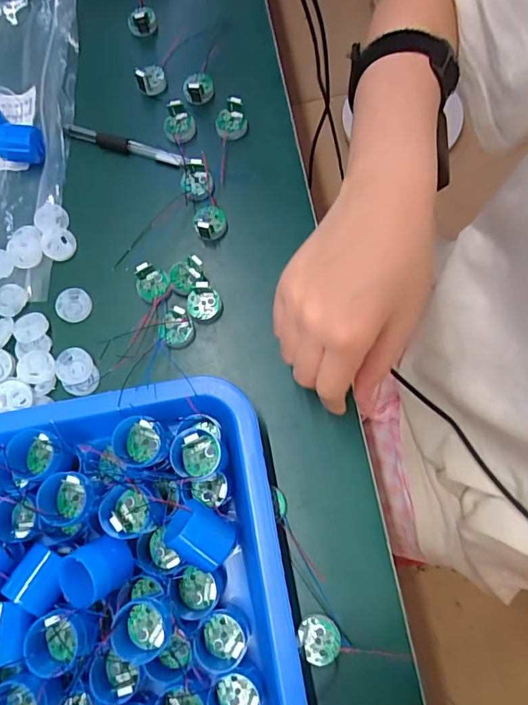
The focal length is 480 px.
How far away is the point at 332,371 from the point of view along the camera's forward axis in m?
0.268

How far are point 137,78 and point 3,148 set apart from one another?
128mm

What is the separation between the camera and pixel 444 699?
0.879 meters

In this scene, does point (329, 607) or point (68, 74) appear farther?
point (68, 74)

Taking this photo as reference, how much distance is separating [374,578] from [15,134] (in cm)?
42.9

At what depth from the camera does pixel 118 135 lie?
403 millimetres

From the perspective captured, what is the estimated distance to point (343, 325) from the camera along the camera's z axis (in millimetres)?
250

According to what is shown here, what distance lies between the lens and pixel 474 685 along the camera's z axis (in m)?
0.905

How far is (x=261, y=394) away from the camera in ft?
1.099

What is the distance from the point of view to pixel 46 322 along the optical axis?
35.6 cm

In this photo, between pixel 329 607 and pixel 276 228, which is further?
pixel 276 228

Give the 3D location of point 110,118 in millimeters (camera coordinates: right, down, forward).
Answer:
(-133, -201, 408)

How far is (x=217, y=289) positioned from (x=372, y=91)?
168 millimetres

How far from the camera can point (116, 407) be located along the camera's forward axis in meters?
0.309

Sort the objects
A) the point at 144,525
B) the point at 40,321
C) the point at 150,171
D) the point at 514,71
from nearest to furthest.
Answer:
the point at 144,525 < the point at 514,71 < the point at 40,321 < the point at 150,171

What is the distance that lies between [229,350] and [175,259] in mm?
86

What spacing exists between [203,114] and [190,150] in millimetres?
36

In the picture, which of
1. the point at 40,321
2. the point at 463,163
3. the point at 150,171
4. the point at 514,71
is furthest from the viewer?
the point at 463,163

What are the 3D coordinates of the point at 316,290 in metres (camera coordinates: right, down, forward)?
(0.026, -0.033, 0.253)

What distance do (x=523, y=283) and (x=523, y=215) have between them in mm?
50

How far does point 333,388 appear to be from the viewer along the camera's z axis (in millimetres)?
275

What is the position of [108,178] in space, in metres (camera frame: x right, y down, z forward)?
(-0.133, -0.147, 0.401)

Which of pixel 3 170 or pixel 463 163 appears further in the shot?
pixel 463 163
